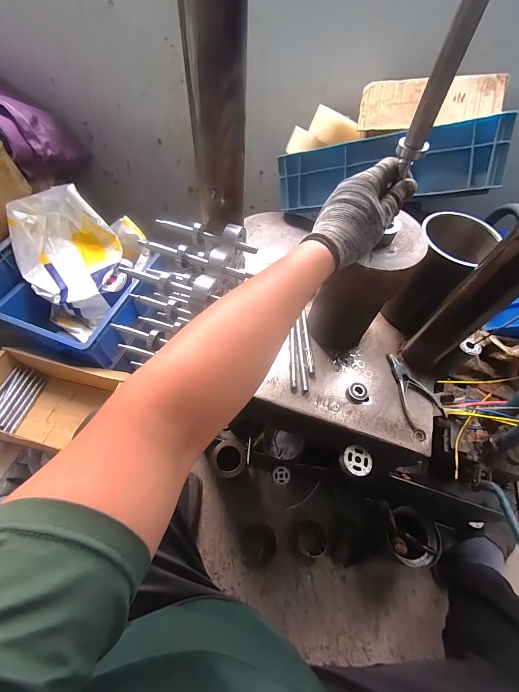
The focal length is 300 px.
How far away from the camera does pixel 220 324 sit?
25.7 cm

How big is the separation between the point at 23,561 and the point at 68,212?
0.953 meters

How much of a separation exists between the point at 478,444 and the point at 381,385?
0.795 feet

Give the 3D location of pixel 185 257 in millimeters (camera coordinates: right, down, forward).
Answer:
(-103, -123, 411)

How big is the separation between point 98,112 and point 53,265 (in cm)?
53.9

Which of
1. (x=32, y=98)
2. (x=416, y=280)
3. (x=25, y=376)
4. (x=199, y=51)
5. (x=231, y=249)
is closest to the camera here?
(x=199, y=51)

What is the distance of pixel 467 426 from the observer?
59.7 cm

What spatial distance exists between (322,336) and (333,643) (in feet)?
2.342

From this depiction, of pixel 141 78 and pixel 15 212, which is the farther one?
pixel 141 78

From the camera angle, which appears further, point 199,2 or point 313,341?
point 313,341

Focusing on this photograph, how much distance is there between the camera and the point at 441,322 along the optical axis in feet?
1.573

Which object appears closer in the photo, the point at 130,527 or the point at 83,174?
the point at 130,527

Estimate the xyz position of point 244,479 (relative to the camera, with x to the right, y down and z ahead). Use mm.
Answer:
(-42, 376, 837)

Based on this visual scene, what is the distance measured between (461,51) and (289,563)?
95.3 cm

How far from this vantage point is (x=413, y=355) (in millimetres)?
559

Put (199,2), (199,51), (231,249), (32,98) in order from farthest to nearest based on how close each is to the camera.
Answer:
(32,98) > (231,249) > (199,51) > (199,2)

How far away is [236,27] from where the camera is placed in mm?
277

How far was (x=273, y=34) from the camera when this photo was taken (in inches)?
27.24

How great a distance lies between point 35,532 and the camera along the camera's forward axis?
16.3 cm

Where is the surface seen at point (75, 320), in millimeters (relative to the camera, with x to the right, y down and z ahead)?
(-537, -75, 863)

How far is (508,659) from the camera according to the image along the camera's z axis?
38.9 centimetres

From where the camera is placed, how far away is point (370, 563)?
75.8cm

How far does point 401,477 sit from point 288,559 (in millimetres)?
370
